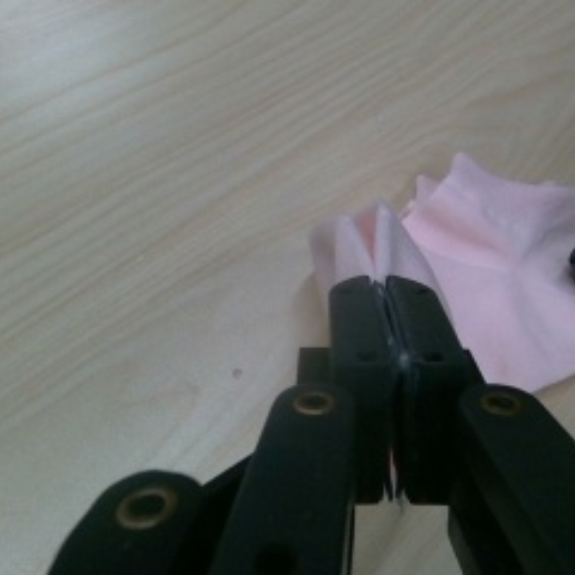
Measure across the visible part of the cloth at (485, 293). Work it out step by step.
Actual span ≈ 9.0 cm
Edge pixels: (427, 178), (534, 390)
Apparent span = √((534 - 427)² + (390 - 178)²) = 237 px
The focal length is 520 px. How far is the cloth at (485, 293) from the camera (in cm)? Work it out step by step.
Depth = focal length · actual span / apparent span = 520 · 9.0 / 237 = 19.7 cm
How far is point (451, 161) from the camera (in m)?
0.228
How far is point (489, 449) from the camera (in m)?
0.063
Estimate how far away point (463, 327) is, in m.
0.188
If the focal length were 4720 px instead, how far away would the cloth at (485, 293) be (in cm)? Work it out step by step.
Depth = focal length · actual span / apparent span = 4720 · 9.0 / 237 = 179.2 cm
